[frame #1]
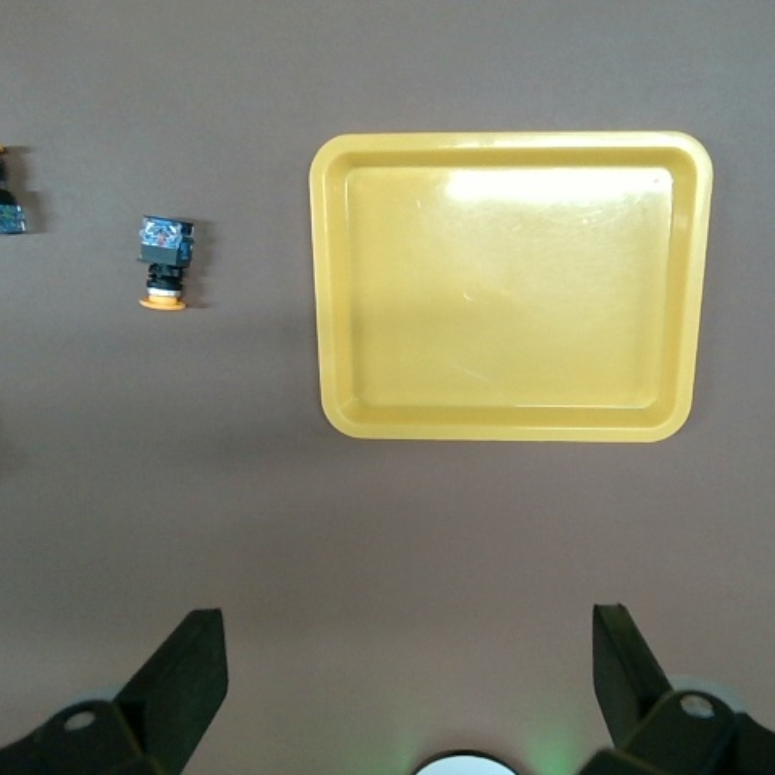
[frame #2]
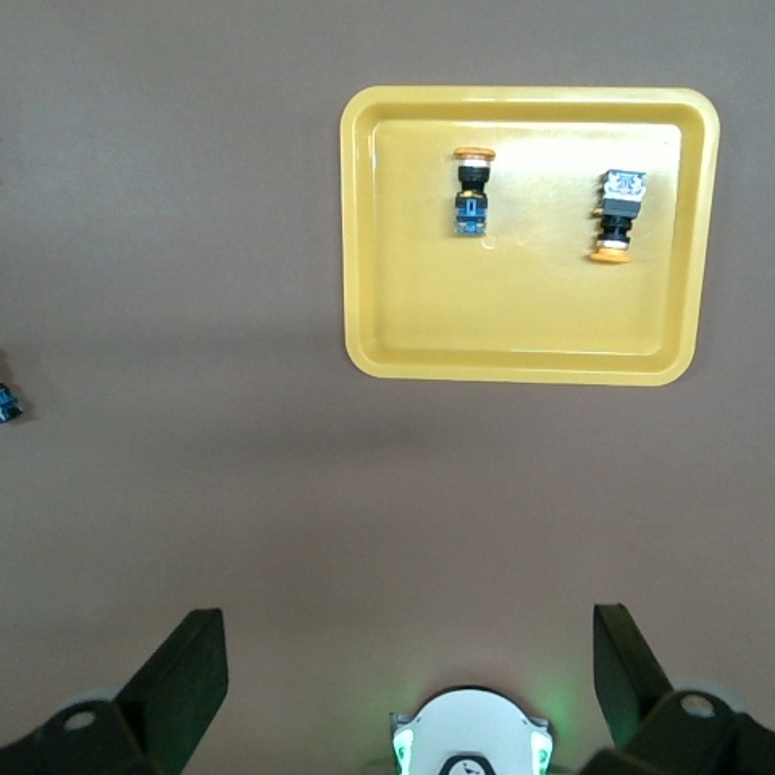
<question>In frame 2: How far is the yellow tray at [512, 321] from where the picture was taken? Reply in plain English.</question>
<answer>About 61.8 cm from the camera.</answer>
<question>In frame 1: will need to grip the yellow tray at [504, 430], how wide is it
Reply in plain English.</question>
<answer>It measures about 33.3 cm.</answer>
